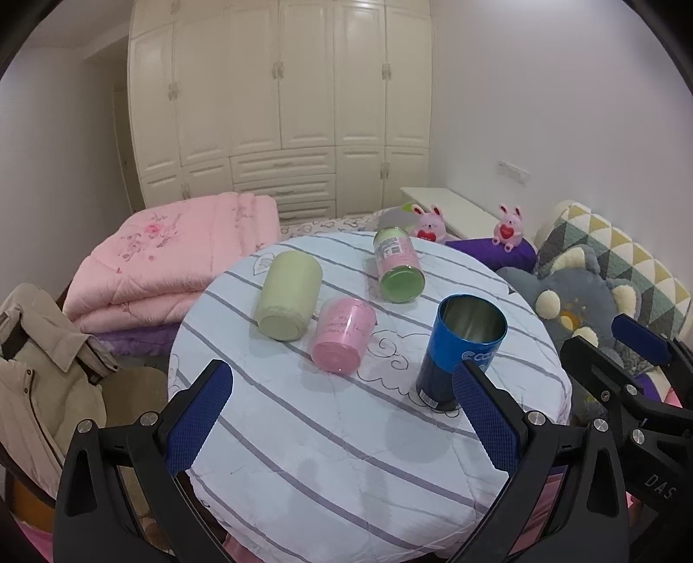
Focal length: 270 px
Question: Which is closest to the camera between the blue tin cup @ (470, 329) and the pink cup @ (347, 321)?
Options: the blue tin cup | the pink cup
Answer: the blue tin cup

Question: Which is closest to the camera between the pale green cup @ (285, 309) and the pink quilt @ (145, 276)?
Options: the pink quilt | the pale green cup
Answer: the pale green cup

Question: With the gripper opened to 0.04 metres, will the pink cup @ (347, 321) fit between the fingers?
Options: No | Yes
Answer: No

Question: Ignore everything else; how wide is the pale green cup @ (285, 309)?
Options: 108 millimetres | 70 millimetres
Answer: 70 millimetres

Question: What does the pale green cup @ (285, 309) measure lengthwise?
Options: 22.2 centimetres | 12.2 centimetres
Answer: 12.2 centimetres

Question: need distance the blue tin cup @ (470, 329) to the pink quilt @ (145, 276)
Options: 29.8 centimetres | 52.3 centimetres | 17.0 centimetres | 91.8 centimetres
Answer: 91.8 centimetres

